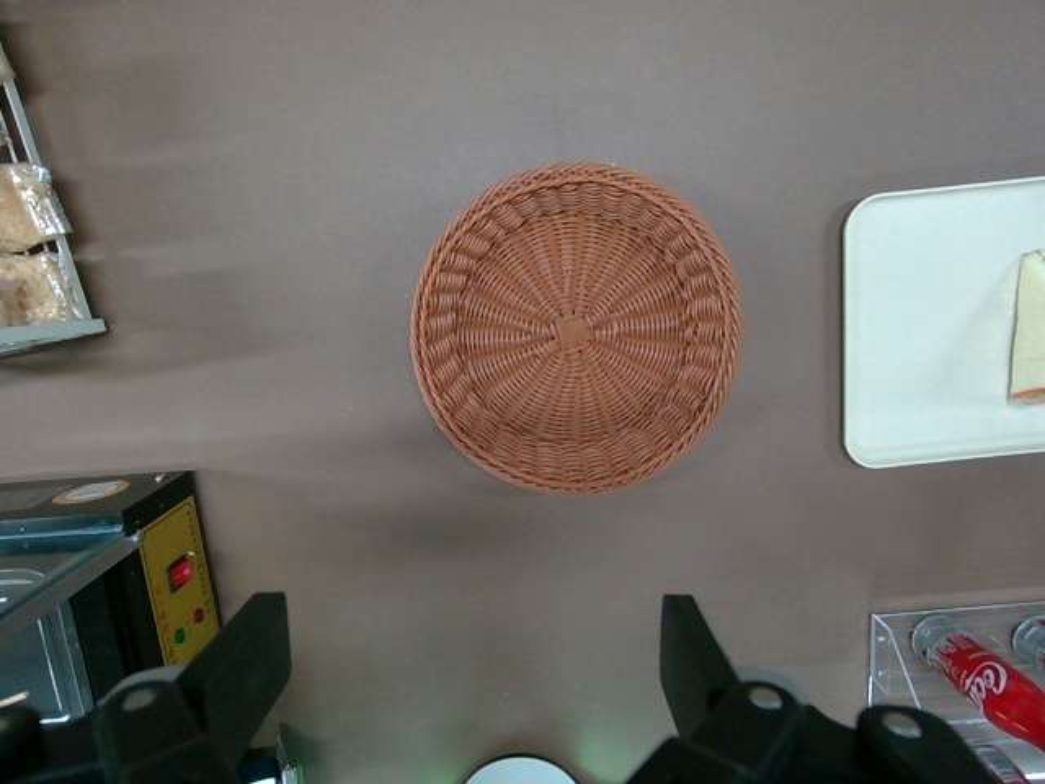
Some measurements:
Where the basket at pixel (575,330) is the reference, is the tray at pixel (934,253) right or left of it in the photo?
right
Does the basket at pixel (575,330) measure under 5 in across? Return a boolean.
false
